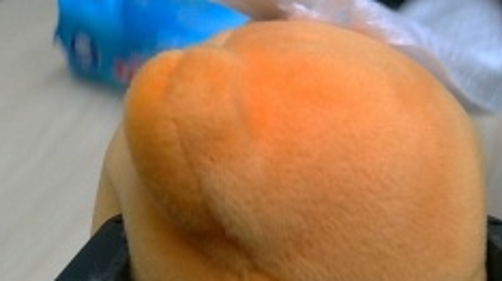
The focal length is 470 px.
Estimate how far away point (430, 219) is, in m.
0.07
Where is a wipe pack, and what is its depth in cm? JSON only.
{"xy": [125, 18], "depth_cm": 32.5}
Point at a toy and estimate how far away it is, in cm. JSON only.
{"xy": [299, 239], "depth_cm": 6.4}
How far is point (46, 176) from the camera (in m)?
0.30
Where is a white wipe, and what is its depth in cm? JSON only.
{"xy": [449, 22], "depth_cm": 13.4}
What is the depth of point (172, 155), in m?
0.07
